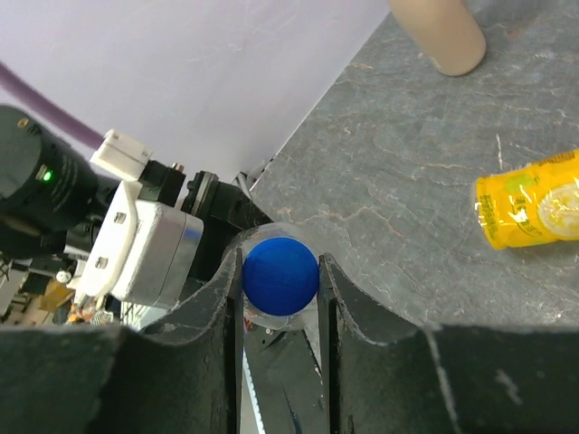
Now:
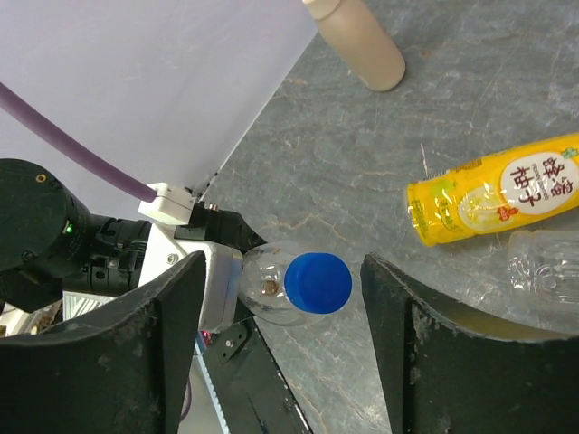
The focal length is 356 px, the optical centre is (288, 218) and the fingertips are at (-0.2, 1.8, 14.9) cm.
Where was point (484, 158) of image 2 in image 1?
[576, 151]
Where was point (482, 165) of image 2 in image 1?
[574, 158]
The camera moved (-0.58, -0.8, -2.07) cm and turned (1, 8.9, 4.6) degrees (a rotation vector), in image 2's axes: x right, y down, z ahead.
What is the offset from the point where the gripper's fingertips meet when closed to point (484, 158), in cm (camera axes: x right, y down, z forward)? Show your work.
Same point in image 1: (576, 151)
Lens distortion: small
With the camera's turn undone = (576, 151) rotated by (-1, -8.9, -4.6) degrees = (488, 145)
Disparity in y = 145 - 158 = -13 px
Pixels from centre = 145 - 218 = -73 px
Depth = (focal length · move down - pixels from centre · move ahead) / disparity = (356 · (-0.8) - (-73) · (-2.07)) / (-13) = (-284.8 - 151.11) / (-13) = -435.91 / (-13) = 33.5 cm
Right of the camera ≈ 18.7 cm
Down from the camera ≈ -5.7 cm
From the fingertips = (right, down, depth) - fingertips = (18.7, -5.7, 33.5) - (-0.2, 1.8, 14.9) = (18.9, -7.5, 18.6) cm
Between the fingers? no
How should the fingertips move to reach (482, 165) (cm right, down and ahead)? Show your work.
Same point in image 1: (574, 158)
Lens distortion: small
With the camera's turn undone = (574, 158) rotated by (-1, -8.9, -4.6) degrees = (487, 152)
Disparity in y = 152 - 165 = -13 px
Pixels from centre = 152 - 218 = -66 px
Depth = (focal length · move down - pixels from centre · move ahead) / disparity = (356 · (-0.8) - (-66) · (-2.07)) / (-13) = (-284.8 - 136.62) / (-13) = -421.42 / (-13) = 32.4 cm
Right of the camera ≈ 17.9 cm
Down from the camera ≈ -4.9 cm
From the fingertips = (right, down, depth) - fingertips = (17.9, -4.9, 32.4) - (-0.2, 1.8, 14.9) = (18.1, -6.7, 17.5) cm
Between the fingers? no
